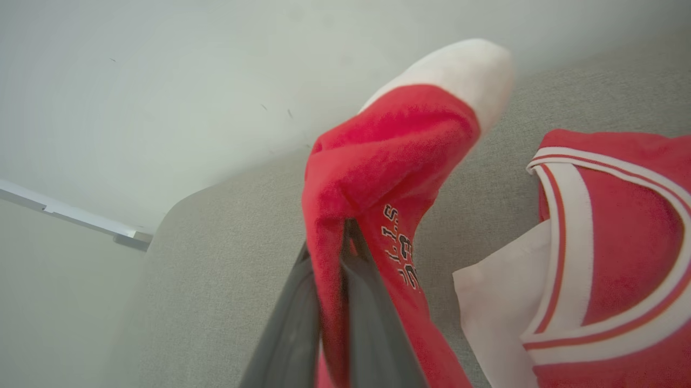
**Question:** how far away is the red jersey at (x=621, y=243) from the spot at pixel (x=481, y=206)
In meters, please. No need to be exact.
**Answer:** 0.10 m

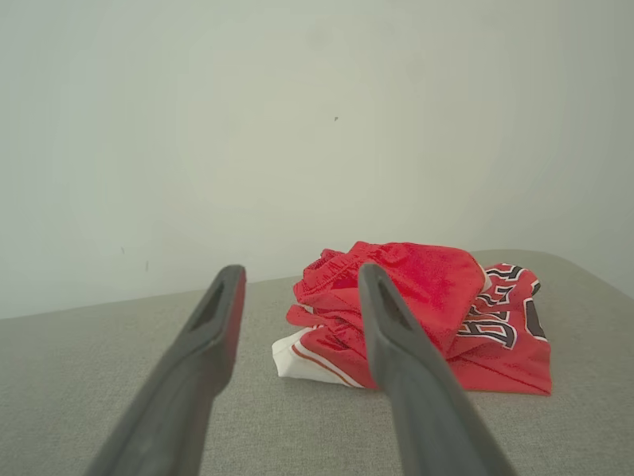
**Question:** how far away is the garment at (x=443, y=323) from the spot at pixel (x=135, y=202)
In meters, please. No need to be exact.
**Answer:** 0.56 m

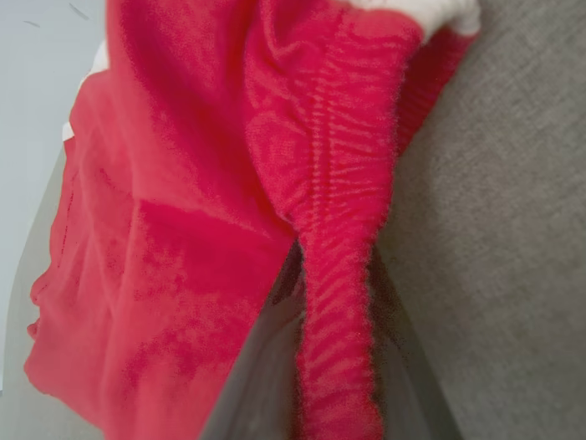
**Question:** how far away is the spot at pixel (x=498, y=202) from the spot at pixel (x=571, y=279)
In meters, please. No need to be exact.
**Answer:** 0.02 m

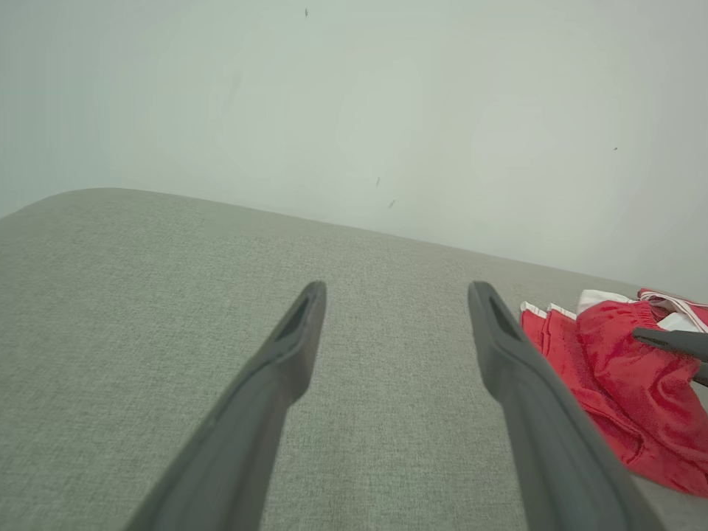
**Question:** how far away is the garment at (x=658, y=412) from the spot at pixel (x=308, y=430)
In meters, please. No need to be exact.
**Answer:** 0.25 m

